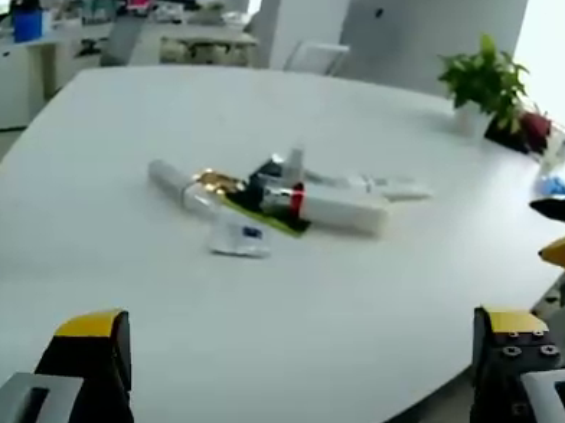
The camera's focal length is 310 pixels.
please estimate depth for the point at (196,64)
Roughly is fine.
Answer: 3.7 m
I'd like to know the distance between the point at (369,9) and the point at (222,302). Roughly is fine.
Answer: 3.5 m
Need to know if the point at (247,38) is further from the camera than the point at (219,55).
Answer: nope
Which has the larger distance to the camera, the point at (264,28) or the point at (531,51)?
Answer: the point at (264,28)
